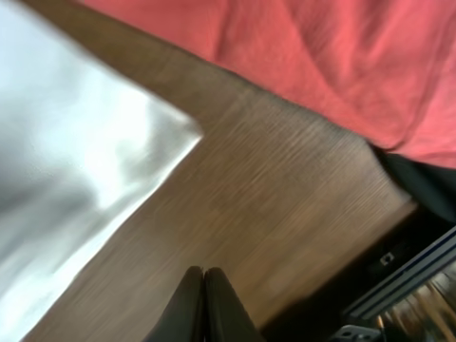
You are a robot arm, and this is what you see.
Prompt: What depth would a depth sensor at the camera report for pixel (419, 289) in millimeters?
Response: 234

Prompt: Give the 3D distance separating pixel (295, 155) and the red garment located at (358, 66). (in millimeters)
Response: 50

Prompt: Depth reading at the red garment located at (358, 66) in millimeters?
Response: 107

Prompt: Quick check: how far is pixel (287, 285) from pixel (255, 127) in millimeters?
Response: 138

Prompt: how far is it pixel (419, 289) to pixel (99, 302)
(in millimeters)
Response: 221

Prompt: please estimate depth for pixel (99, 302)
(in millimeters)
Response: 160

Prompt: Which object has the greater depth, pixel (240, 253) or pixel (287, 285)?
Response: pixel (287, 285)

